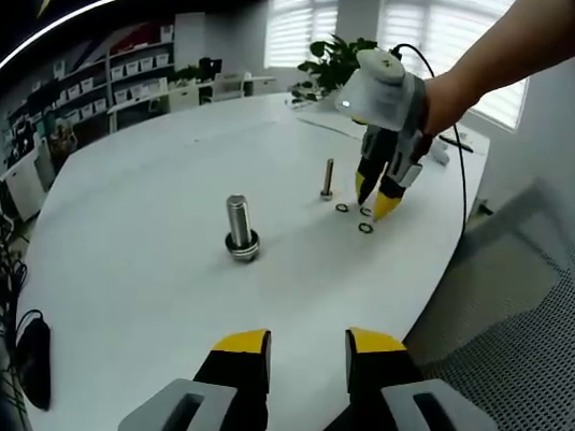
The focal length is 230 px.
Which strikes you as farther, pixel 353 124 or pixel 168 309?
pixel 353 124

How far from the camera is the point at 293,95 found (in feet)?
2.748

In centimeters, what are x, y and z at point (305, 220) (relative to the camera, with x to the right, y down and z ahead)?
(2.3, 0.7, 29.0)

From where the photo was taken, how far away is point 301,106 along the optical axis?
907mm

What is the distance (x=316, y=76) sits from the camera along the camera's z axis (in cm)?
85.0

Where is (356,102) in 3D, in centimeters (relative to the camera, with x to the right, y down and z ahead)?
(6.1, -10.5, 18.4)

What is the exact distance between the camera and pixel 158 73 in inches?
166.26

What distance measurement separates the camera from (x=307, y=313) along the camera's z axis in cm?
18.7

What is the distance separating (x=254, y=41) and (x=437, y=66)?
3.738m

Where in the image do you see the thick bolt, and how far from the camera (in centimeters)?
(240, 226), 21.2 centimeters

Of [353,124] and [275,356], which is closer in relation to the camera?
[275,356]

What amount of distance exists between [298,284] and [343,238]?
0.286ft

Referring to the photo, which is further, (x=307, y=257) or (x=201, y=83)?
(x=201, y=83)

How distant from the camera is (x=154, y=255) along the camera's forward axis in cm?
23.5

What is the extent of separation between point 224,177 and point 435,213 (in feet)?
1.187

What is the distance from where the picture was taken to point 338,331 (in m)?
0.172

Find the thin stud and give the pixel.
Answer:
(326, 177)

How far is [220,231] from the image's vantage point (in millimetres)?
271

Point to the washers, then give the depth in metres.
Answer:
(363,226), 0.283 metres

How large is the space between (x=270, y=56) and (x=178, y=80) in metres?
1.909
